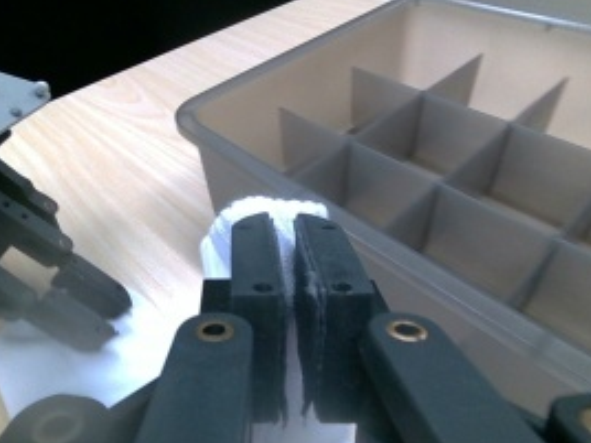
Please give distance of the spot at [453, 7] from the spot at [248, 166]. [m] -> 0.233
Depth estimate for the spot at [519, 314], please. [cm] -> 15.7
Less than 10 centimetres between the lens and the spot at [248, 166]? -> no
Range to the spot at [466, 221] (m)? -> 0.252
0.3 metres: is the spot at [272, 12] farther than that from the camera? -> yes
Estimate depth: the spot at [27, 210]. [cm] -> 22.8
